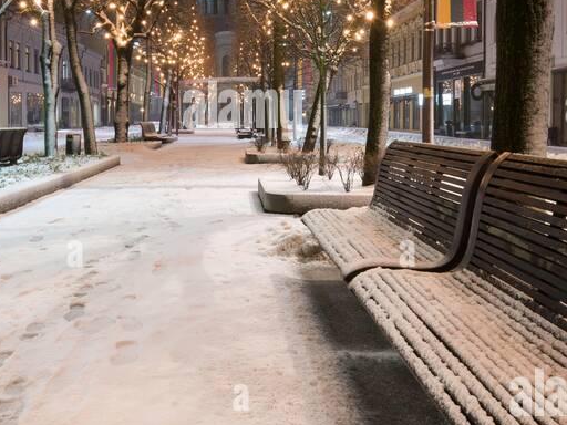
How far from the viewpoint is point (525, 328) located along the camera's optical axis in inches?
135

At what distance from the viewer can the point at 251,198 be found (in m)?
12.6

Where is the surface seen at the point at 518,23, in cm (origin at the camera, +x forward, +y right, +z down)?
(529, 169, -137)

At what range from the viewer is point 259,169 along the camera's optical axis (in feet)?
64.5

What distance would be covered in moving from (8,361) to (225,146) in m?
31.4

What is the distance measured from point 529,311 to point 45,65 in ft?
62.1

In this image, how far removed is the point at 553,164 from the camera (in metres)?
3.95

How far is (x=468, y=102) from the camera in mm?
42895

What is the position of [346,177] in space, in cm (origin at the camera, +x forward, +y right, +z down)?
(1157, 97, -57)

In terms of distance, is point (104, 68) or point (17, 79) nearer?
point (17, 79)

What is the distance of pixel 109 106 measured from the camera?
243ft

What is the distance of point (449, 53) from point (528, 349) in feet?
145

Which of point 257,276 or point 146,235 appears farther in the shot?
point 146,235

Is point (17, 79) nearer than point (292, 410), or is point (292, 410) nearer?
point (292, 410)

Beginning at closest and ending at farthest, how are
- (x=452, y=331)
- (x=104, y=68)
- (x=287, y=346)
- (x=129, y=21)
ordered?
(x=452, y=331) → (x=287, y=346) → (x=129, y=21) → (x=104, y=68)

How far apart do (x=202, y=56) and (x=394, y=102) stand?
19.3 m

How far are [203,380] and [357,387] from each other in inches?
32.8

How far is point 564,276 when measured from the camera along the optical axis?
3.49 metres

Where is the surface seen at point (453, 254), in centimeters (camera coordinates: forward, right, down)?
(473, 107, 25)

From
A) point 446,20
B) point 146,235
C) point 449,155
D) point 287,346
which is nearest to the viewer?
point 287,346

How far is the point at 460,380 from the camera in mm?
2859

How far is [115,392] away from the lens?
383 centimetres

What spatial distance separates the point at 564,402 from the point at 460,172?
9.43 feet
